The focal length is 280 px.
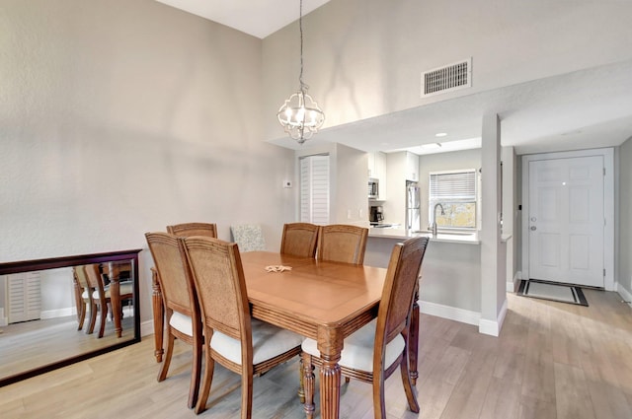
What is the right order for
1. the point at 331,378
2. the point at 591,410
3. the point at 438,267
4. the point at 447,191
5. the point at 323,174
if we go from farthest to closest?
the point at 447,191, the point at 323,174, the point at 438,267, the point at 591,410, the point at 331,378

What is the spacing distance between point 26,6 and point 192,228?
2210 mm

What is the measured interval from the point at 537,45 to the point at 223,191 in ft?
10.6

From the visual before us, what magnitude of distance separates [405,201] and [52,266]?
200 inches

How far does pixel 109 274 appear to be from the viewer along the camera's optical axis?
264 cm

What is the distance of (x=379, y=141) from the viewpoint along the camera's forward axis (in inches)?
154

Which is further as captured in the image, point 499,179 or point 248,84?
point 248,84

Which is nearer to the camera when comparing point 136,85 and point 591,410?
point 591,410

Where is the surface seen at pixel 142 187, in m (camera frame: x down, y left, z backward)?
(-0.22, 1.74, -2.85)

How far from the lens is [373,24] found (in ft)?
9.14

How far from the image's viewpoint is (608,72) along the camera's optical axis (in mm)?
1901

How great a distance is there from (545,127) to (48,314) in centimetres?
526

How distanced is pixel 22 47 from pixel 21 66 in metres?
0.15

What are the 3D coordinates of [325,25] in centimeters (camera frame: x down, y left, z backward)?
(-206, -10, -318)

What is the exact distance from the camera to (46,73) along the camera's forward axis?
7.72 feet

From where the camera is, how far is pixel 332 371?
1.25 metres

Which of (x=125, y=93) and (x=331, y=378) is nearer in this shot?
(x=331, y=378)

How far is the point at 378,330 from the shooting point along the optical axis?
1351 mm

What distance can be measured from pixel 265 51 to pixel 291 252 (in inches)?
112

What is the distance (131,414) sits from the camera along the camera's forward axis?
68.3 inches

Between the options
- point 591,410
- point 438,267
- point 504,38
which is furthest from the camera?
point 438,267

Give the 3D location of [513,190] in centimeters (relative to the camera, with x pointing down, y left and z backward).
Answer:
(-28, -294, -423)

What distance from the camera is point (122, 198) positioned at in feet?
8.96
